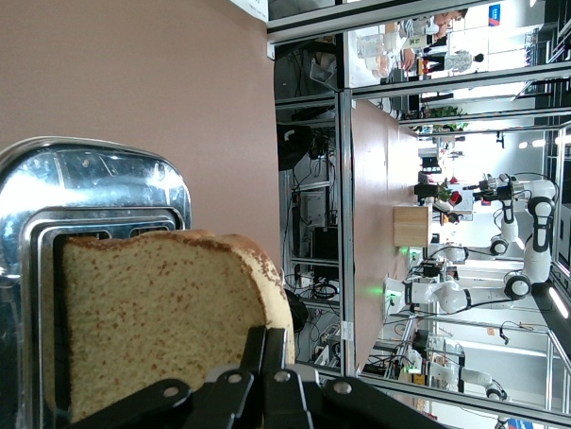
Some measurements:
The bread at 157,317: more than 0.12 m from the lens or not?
Yes
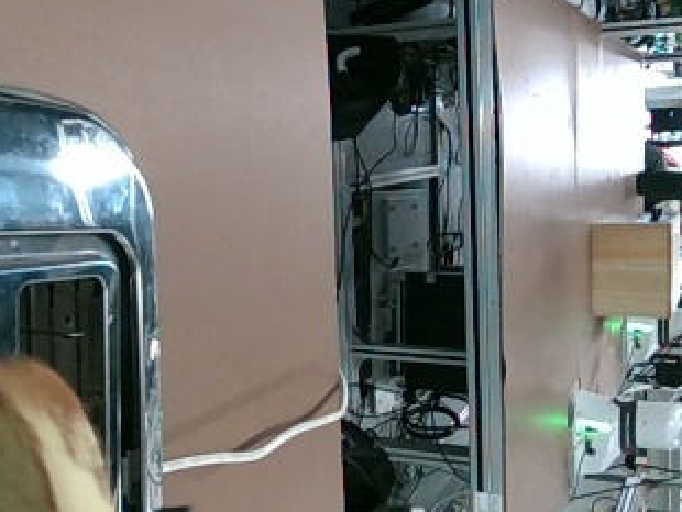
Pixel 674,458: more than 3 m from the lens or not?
No
